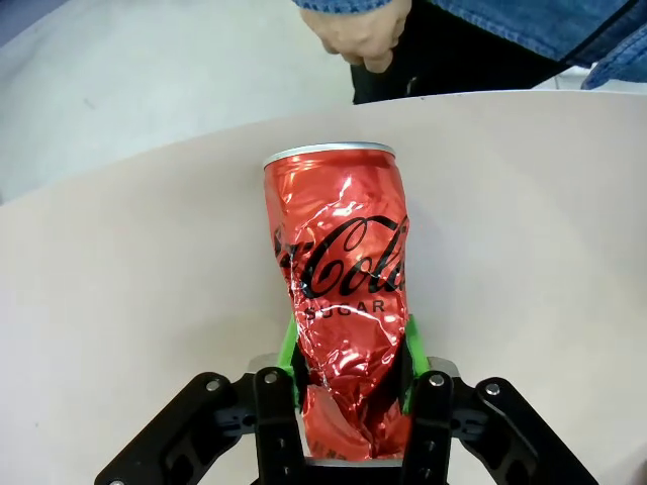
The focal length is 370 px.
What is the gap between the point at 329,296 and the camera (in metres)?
0.122

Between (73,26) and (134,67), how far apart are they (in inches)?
18.37

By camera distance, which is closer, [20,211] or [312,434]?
[312,434]

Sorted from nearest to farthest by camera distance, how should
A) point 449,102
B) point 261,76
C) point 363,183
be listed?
1. point 363,183
2. point 449,102
3. point 261,76

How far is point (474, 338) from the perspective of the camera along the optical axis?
0.169 metres

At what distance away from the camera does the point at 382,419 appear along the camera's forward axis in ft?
0.396

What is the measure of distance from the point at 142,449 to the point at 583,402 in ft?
0.764

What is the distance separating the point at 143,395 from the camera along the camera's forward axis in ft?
0.565

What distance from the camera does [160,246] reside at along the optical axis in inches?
6.59

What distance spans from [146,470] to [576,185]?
8.75 inches

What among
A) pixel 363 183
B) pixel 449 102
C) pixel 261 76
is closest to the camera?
pixel 363 183

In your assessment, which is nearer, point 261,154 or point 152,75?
point 261,154

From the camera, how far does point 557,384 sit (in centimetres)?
17.1

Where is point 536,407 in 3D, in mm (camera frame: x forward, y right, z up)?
(171, 122, -91)

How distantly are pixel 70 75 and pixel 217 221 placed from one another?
4.854 feet

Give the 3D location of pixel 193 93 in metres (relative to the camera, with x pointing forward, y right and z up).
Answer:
(1.082, -0.427, 0.508)

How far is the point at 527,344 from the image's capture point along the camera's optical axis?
0.169 m

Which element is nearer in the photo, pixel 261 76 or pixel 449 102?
pixel 449 102

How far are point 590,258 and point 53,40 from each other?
182.5cm

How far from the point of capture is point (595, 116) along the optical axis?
0.530 ft

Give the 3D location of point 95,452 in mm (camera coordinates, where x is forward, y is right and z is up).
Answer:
(176, -145, -130)

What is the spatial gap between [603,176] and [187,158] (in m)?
0.225

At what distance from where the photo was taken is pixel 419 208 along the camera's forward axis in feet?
0.544
